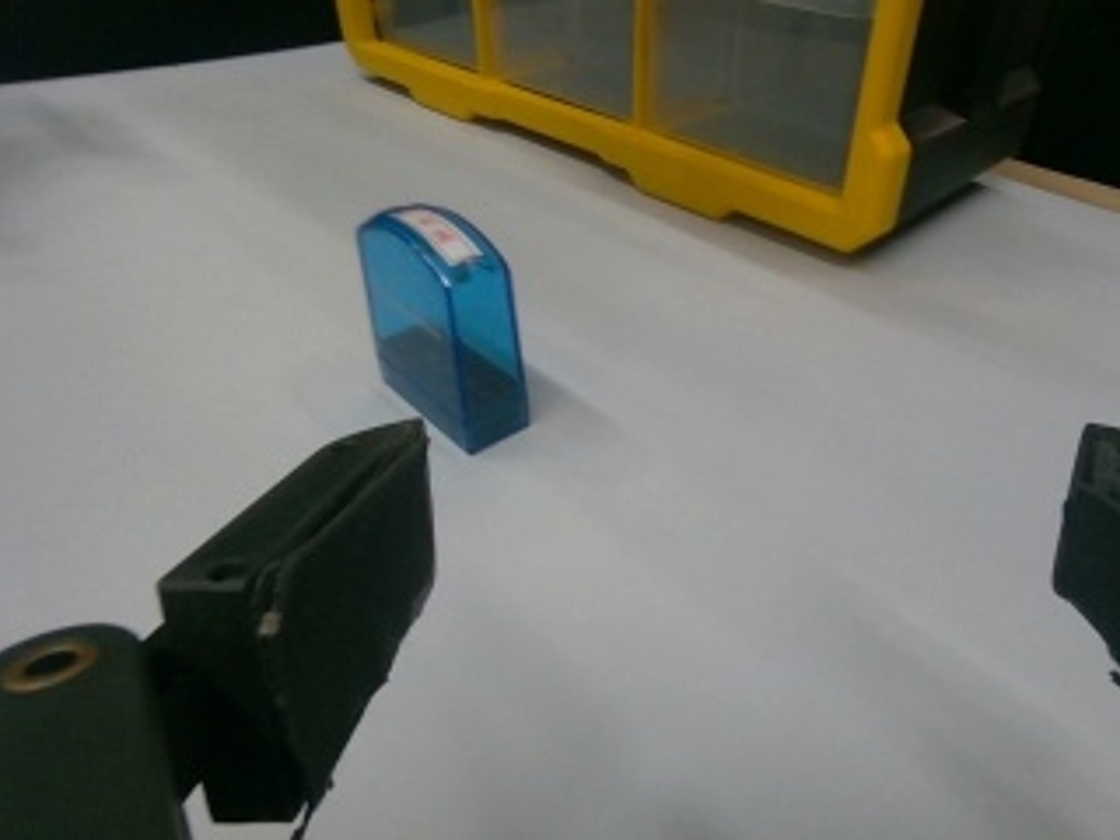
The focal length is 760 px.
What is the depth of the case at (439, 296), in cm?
20.4
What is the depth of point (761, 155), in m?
0.327
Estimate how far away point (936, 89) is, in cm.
29.8
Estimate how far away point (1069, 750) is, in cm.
15.1
